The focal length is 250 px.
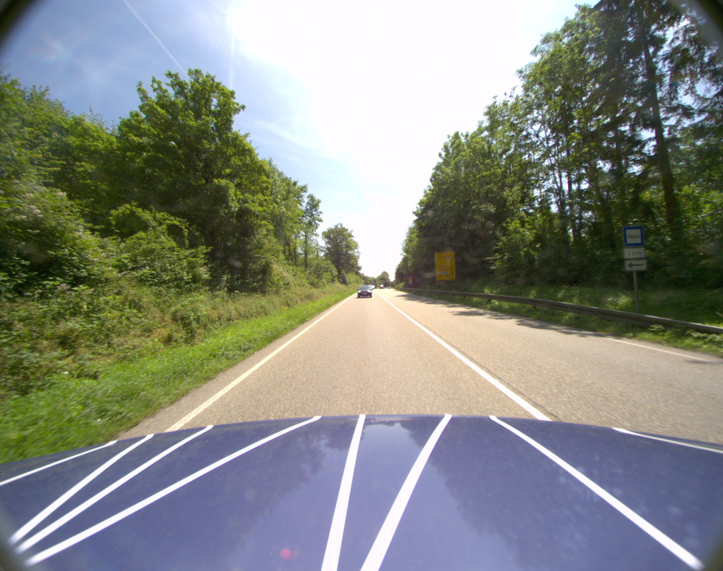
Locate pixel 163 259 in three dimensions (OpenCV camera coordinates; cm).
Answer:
(-776, -113, 990)

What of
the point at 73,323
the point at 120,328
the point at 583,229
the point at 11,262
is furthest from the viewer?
the point at 583,229

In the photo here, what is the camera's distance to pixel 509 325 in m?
9.57

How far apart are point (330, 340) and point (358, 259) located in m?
68.1

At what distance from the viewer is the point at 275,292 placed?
20312 millimetres

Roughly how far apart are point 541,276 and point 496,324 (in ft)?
31.5

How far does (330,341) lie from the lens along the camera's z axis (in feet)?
24.7

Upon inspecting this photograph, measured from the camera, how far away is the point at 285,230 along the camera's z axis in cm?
2924

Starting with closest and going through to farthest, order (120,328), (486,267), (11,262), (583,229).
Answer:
(11,262) → (120,328) → (583,229) → (486,267)

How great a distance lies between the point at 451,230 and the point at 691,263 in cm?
2349

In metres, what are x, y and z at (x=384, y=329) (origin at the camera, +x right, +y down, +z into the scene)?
(0.80, 1.52, 9.51)

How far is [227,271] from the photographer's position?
1479cm

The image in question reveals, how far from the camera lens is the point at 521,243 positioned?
1768 cm

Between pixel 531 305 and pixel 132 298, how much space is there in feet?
47.8

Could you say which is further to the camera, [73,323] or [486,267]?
[486,267]

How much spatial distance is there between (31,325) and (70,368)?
1250 mm

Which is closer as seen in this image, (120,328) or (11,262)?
(11,262)

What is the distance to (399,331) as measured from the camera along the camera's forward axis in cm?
898

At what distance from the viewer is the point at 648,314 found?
28.1 ft

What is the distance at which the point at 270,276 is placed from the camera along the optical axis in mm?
18383

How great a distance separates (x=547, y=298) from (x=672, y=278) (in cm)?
478

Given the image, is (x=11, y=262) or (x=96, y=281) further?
(x=96, y=281)

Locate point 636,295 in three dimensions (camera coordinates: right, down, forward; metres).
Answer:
(10.35, 0.26, 9.62)
